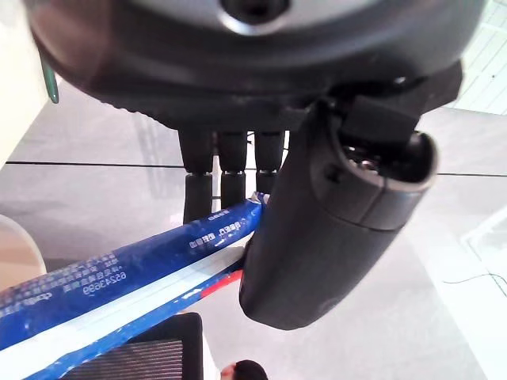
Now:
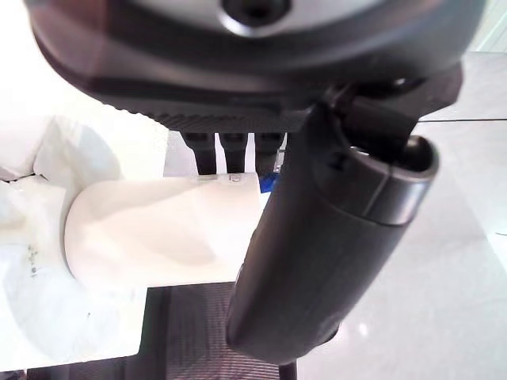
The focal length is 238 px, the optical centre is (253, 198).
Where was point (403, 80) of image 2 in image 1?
on the gripper
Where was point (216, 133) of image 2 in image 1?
on the gripper
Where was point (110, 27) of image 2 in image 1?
on the gripper
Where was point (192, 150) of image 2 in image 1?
moved
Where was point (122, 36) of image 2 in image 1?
on the gripper
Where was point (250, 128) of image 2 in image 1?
on the gripper
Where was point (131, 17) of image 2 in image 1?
on the gripper
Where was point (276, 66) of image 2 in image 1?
on the gripper
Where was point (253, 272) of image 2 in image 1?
on the gripper
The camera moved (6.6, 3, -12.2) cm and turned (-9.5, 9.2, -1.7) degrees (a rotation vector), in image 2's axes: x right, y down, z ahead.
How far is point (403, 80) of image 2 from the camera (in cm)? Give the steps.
Same point in image 1: it moves with the camera, so can't triangulate
Depth by eye ≈ 4.9 cm
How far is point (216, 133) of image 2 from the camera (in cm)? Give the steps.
Same point in image 1: it moves with the camera, so can't triangulate
Depth by eye ≈ 6.5 cm
